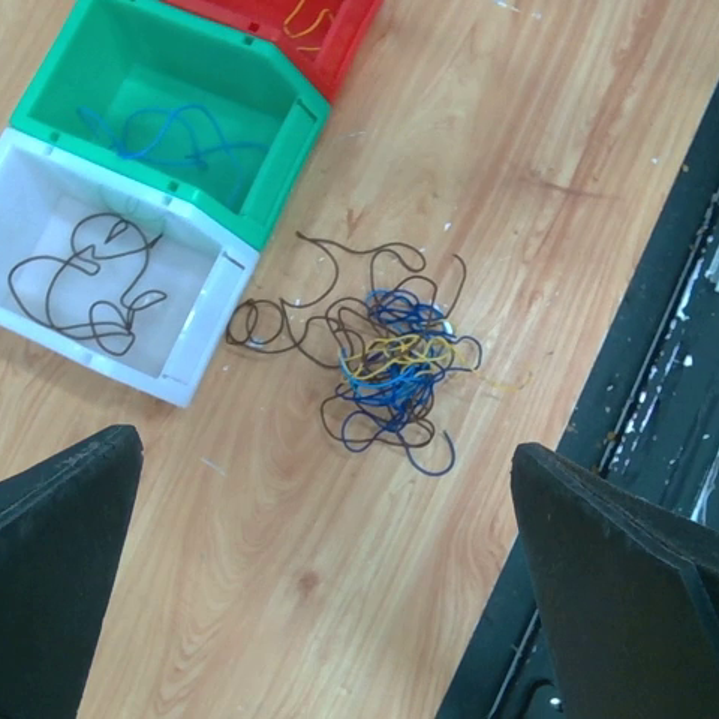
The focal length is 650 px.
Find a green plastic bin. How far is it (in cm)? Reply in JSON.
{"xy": [144, 60], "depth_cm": 50.1}
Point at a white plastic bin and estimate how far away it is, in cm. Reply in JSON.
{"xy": [38, 190], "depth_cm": 46.5}
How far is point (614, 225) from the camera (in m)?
0.477
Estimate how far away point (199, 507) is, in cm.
45.9
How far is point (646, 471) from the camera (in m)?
0.449
